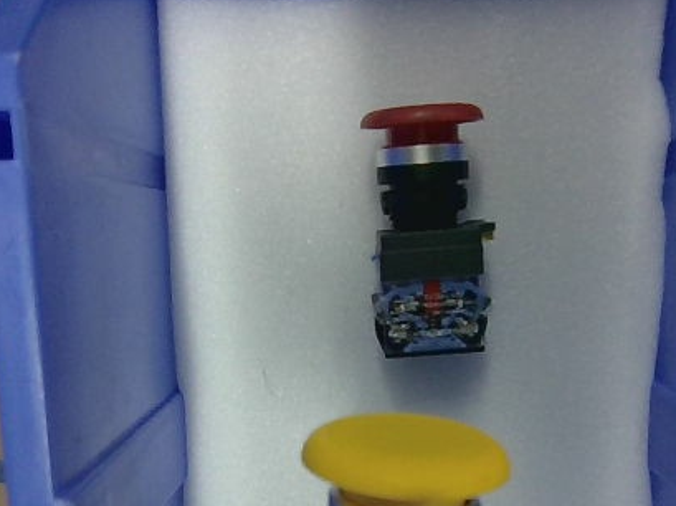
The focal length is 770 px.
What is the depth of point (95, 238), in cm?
20.2
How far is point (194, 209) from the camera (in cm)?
26.6
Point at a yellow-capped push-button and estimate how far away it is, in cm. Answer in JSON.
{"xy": [402, 465], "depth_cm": 14.0}
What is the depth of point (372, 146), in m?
0.263
